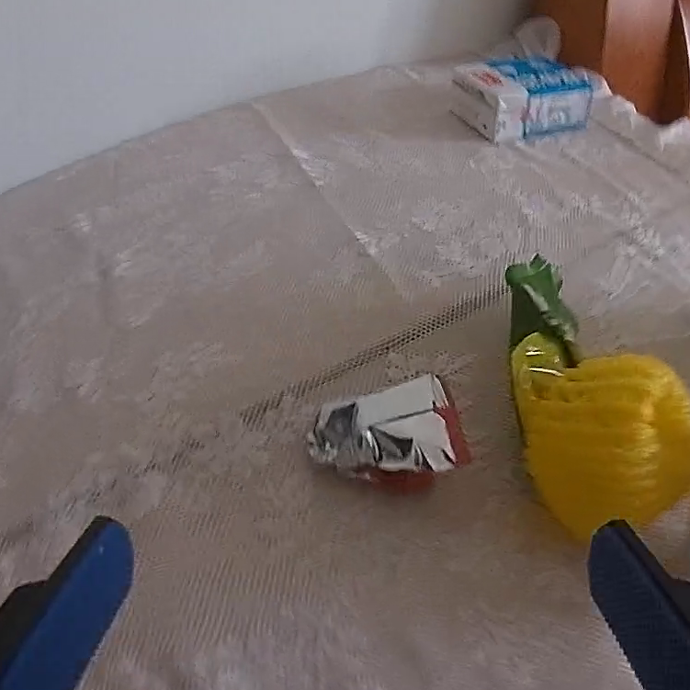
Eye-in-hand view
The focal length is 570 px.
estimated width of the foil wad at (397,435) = 0.037 m
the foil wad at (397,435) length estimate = 0.062 m
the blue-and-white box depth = 0.371 m
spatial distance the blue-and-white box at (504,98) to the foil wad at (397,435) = 0.289 m
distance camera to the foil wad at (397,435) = 0.216 m
